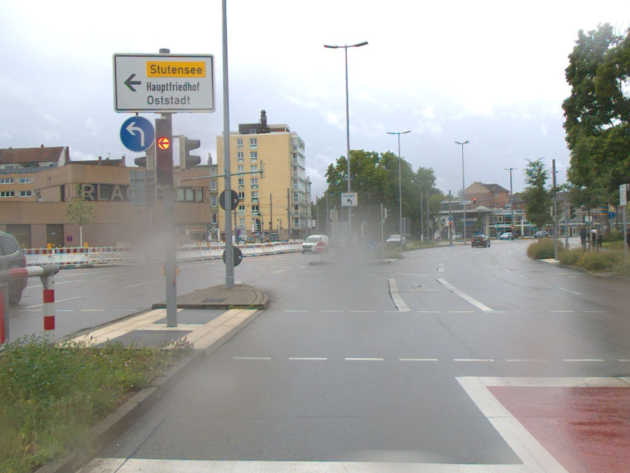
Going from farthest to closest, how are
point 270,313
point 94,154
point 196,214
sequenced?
point 196,214 → point 270,313 → point 94,154

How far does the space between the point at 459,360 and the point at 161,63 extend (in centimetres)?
698

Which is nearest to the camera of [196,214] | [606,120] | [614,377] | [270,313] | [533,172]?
[614,377]

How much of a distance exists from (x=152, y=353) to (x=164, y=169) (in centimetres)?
5567

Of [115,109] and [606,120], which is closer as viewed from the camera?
[115,109]

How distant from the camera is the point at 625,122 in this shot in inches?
1964

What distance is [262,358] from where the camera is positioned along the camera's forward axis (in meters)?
9.03

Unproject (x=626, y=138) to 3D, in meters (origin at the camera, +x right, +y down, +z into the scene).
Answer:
(20.51, -6.15, 44.97)

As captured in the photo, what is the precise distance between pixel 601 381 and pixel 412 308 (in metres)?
7.90

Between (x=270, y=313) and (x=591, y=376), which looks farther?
(x=270, y=313)

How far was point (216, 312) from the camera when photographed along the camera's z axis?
47.4 feet

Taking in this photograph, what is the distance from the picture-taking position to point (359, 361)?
869 cm

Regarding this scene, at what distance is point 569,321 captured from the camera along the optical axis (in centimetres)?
1293

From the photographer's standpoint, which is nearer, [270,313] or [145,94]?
[145,94]

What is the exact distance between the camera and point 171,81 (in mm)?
11996

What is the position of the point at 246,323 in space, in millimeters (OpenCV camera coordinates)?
(-1262, 1508, 12788)

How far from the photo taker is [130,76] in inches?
471

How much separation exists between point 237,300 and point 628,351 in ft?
29.5

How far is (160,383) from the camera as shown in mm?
7008

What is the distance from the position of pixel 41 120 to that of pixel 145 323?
3724mm

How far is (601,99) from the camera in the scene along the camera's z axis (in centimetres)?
4796

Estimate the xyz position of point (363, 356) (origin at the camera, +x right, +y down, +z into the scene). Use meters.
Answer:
(0.64, 1.52, 9.19)

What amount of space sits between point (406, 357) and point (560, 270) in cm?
2366
